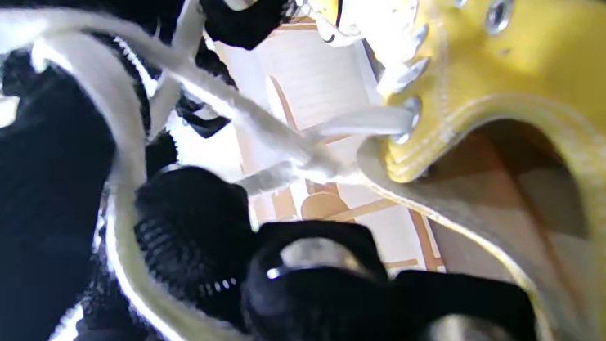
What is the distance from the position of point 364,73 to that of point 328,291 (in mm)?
472

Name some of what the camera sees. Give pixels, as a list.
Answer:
- white shoelace (131,170)

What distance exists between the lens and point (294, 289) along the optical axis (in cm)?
8.1

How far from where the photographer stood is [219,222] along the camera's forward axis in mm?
96

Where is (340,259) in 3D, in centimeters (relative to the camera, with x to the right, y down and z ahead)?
(0.6, 1.7, 8.7)

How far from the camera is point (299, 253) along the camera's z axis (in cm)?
8.7

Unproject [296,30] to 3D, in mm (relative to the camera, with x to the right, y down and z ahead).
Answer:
(-10, -170, 551)

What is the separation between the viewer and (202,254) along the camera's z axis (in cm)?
9.3

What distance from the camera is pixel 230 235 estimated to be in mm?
96

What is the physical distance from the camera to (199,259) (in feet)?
0.31

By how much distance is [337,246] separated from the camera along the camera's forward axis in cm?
9.0

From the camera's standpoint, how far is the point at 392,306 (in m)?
0.09
